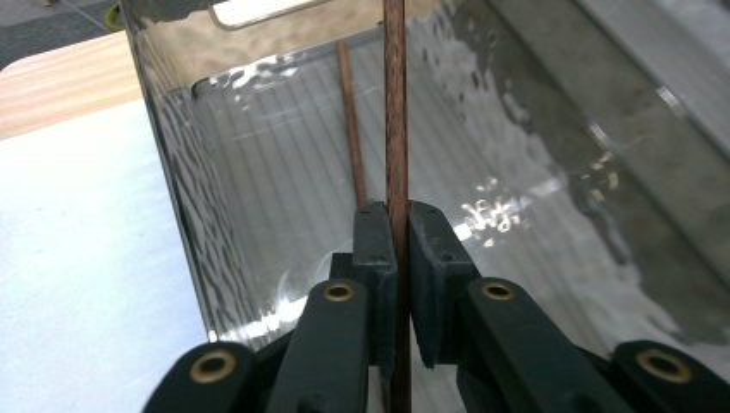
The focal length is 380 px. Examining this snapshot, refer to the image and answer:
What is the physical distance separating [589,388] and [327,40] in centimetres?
25.7

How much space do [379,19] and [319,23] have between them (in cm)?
4.2

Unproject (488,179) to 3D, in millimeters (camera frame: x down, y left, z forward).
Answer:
(-16, -70, 213)

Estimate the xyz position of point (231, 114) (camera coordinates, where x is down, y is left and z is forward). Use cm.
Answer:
(-5.8, 8.3, 23.2)

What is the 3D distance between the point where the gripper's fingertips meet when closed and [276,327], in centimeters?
9.8

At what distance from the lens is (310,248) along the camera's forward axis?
197 mm

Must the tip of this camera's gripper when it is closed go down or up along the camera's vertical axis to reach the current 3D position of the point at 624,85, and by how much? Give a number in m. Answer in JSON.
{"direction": "up", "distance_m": 0.060}

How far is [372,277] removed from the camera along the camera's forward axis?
77 mm

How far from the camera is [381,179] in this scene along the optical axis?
0.699 feet

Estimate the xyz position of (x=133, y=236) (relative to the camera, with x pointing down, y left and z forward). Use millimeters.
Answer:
(16, 125, 201)

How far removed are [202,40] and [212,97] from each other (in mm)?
34

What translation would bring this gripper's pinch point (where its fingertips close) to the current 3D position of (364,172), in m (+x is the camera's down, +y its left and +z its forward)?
(-0.027, 0.010, 0.102)

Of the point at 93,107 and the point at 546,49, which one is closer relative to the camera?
the point at 546,49

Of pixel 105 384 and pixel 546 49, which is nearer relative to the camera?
pixel 105 384

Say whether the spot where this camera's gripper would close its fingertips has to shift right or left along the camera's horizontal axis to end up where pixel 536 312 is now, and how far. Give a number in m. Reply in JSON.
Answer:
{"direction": "right", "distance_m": 0.020}

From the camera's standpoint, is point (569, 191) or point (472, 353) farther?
point (569, 191)

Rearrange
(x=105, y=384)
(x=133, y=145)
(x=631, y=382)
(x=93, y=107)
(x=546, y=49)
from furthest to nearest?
(x=93, y=107) → (x=133, y=145) → (x=546, y=49) → (x=105, y=384) → (x=631, y=382)

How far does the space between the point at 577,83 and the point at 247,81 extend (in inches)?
7.57

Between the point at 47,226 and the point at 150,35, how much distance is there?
0.119m

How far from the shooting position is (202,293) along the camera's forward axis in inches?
3.94

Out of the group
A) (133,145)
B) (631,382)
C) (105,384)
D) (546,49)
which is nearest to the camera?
(631,382)

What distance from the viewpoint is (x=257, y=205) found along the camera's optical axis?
0.207m

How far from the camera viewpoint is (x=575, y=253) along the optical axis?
0.198 m

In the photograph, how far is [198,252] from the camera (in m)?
0.124

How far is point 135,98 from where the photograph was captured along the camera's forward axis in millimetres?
247

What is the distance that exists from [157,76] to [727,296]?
0.297 meters

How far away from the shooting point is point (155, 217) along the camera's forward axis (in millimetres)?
205
